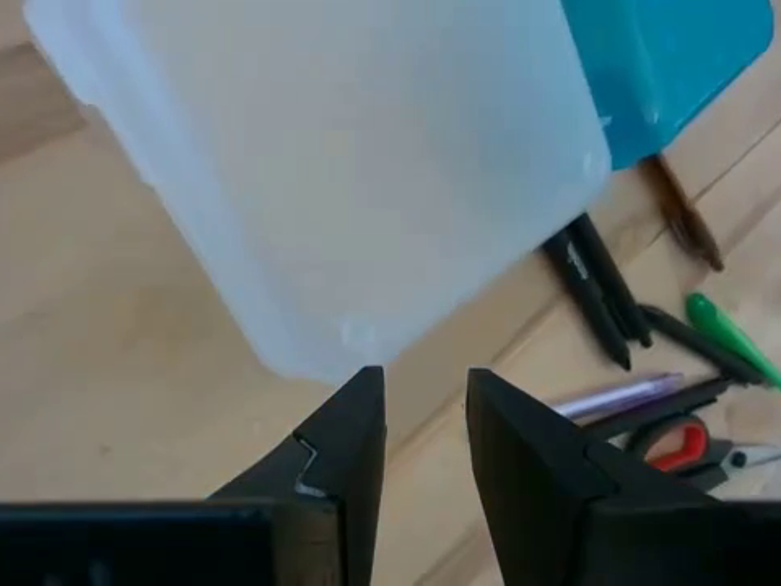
fingertip distance (the red-handled scissors):
11.4 in
lateral correction for the black pen at pixel (560,249):
Right
the green marker lateral position vs fingertips:
Right by 6.9 in
the black pen at pixel (560,249) along-axis distance ahead of gripper:
5.1 in
